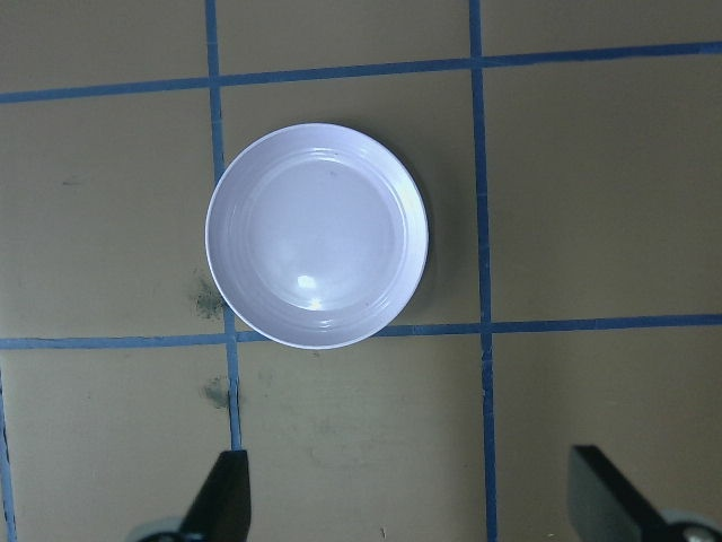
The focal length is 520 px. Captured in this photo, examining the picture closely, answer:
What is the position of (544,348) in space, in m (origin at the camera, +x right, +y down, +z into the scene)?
(0.162, 0.074, 0.477)

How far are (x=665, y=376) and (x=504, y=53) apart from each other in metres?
0.32

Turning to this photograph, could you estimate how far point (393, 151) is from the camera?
1.560 feet

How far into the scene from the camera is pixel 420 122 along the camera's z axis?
1.549ft

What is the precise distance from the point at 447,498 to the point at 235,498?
41.1 centimetres

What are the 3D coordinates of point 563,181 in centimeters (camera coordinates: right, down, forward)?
(17.5, -7.7, 46.6)

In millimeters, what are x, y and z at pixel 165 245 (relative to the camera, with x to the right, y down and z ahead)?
(-192, -21, 497)

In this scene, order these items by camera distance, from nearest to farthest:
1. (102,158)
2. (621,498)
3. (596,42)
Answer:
(621,498) < (596,42) < (102,158)

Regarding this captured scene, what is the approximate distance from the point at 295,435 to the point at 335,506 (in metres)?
0.08

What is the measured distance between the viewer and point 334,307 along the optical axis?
48.5cm

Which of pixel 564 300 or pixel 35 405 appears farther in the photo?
pixel 35 405

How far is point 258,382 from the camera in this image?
498mm

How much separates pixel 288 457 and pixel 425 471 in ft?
0.43

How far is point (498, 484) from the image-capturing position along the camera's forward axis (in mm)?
488

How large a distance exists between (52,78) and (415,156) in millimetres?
354

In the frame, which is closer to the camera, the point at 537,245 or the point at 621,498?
the point at 621,498

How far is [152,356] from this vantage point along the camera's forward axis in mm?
505

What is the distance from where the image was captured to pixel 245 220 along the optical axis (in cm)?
48.1

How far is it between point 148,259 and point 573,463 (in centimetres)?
44.9

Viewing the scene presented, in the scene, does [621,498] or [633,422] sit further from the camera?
[633,422]

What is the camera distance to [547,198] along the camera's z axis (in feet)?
1.54

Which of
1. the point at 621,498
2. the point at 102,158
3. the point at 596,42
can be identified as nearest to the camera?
the point at 621,498

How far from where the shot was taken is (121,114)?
0.49m
